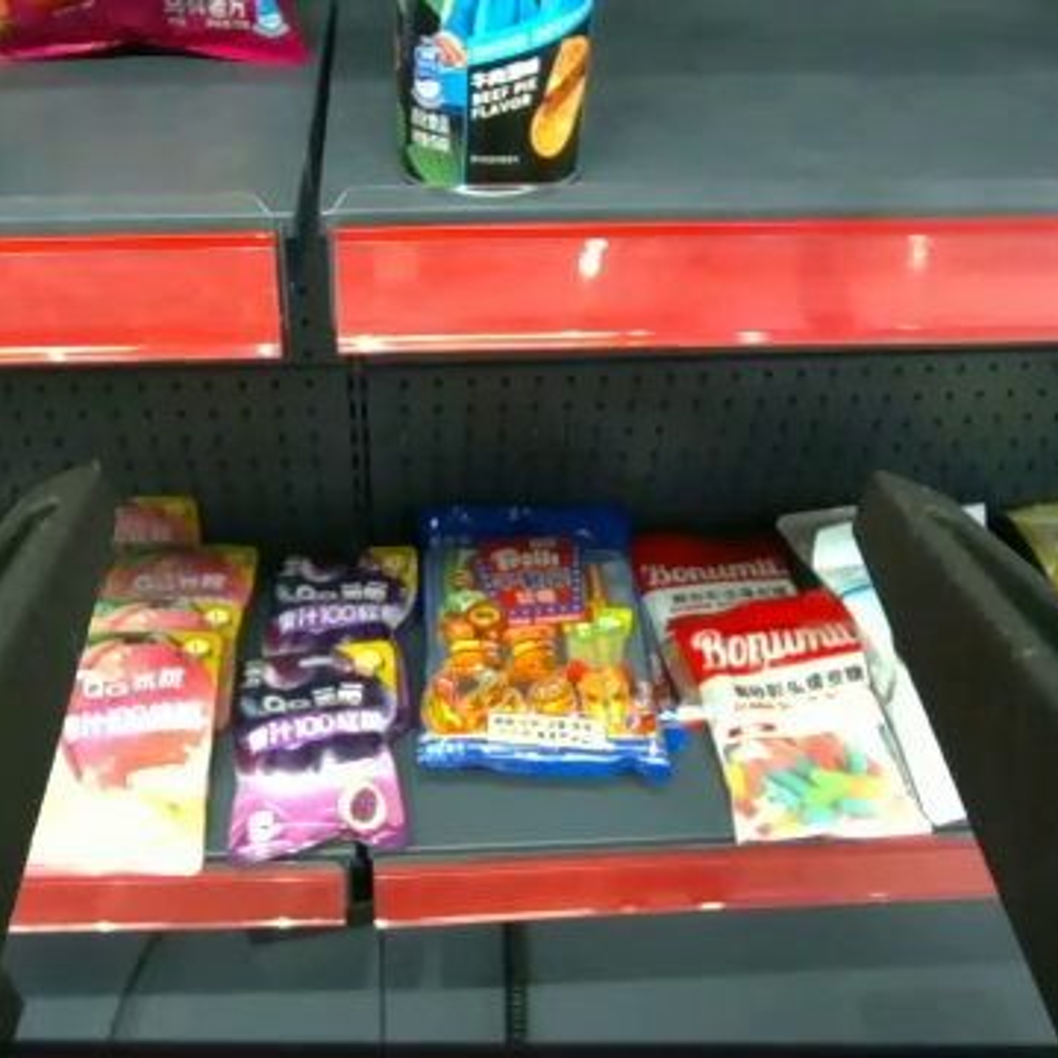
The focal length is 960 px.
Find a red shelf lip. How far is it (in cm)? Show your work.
Pixel: (991, 280)
Opposite edges: (847, 220), (849, 344)
Size in the image = sqrt((849 - 847)^2 + (344 - 220)^2) = 124 px
Real size ≈ 3.9 cm
Depth = focal length * real size / size in the image = 960 * 3.9 / 124 = 30.2 cm
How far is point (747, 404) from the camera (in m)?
0.718
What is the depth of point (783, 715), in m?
0.622
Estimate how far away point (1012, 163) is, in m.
0.337
